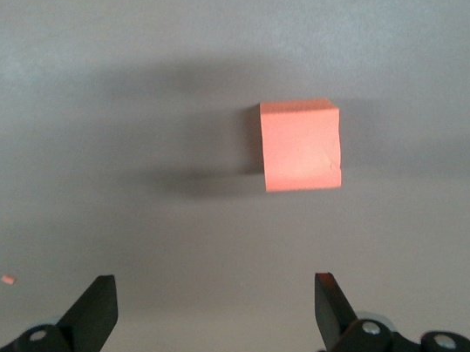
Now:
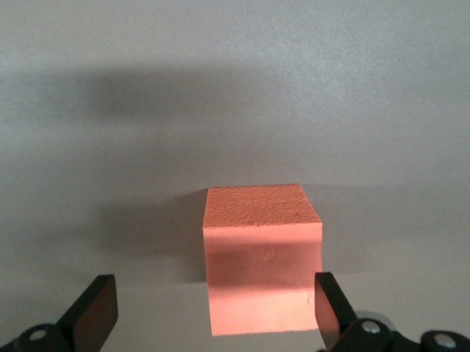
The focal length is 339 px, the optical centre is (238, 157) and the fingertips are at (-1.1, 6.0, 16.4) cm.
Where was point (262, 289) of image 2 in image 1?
[299, 156]
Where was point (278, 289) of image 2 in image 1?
[310, 156]
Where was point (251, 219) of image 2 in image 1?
[291, 109]
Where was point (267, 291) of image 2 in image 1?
[304, 157]
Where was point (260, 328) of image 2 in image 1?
[298, 185]
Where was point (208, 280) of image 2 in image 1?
[264, 151]
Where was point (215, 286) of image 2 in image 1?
[270, 154]
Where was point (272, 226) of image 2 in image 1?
[305, 112]
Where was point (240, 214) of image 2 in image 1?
[284, 109]
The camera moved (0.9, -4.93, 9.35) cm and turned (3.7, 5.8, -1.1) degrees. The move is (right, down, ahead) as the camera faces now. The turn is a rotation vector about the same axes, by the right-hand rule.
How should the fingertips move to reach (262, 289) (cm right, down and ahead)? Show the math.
In image 1: (299, 156)
Lens distortion: small
Corrected for the turn = (299, 156) rotated by (-3.7, -5.8, 1.1) degrees = (264, 179)
Shift in y = 179 - 289 = -110 px
Pixels from centre = 179 - 157 = 22 px
Depth = (focal length × move down - pixels from centre × move ahead) / shift = (339 × (-4.93) - 22 × 9.35) / (-110) = (-1671.27 - 205.7) / (-110) = -1876.97 / (-110) = 17.1 cm
Right of the camera = (x - centre x) × depth / focal length = (262 - 238) × 17.1 / 339 = 1.2 cm
Down from the camera = (y - centre y) × depth / focal length = (289 - 157) × 17.1 / 339 = 6.7 cm
From the fingertips = (right, down, depth) - fingertips = (1.2, 6.7, 17.1) - (-1.1, 6.0, 16.4) = (2.3, 0.7, 0.7) cm
Would closing now pinch that exact spot? maybe
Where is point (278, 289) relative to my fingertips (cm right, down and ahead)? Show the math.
In image 1: (310, 156)
Lens distortion: small
Corrected for the turn = (310, 156) rotated by (-3.7, -5.8, 1.1) degrees = (275, 179)
Shift in y = 179 - 289 = -110 px
Pixels from centre = 179 - 157 = 22 px
Depth = (focal length × move down - pixels from centre × move ahead) / shift = (339 × (-4.93) - 22 × 9.35) / (-110) = (-1671.27 - 205.7) / (-110) = -1876.97 / (-110) = 17.1 cm
Right of the camera = (x - centre x) × depth / focal length = (278 - 238) × 17.1 / 339 = 2.0 cm
Down from the camera = (y - centre y) × depth / focal length = (289 - 157) × 17.1 / 339 = 6.7 cm
From the fingertips = (right, down, depth) - fingertips = (2.0, 6.7, 17.1) - (-1.1, 6.0, 16.4) = (3.1, 0.7, 0.7) cm
Would closing now pinch that exact spot? maybe
